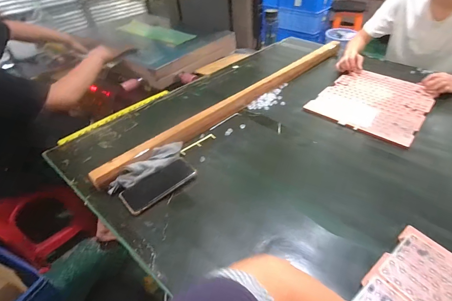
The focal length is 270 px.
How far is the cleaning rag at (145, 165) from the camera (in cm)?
65.3
